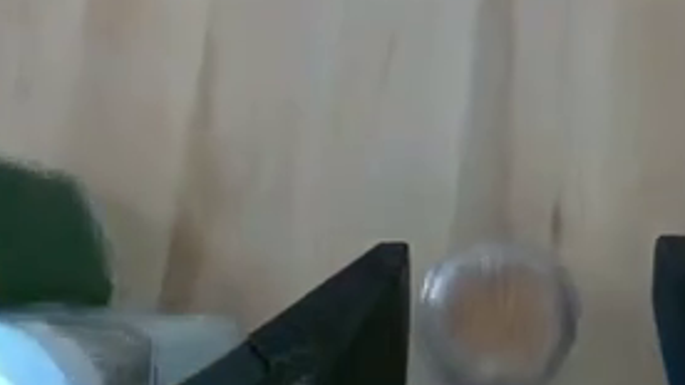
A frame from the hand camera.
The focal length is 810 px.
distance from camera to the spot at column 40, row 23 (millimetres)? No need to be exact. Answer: 278 mm
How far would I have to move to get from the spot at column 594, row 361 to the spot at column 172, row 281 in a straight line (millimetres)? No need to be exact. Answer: 132 mm
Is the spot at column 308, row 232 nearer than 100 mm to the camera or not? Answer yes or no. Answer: no
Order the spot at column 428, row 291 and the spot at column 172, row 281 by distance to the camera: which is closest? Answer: the spot at column 428, row 291
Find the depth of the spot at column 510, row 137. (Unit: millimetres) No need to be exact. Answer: 250 mm
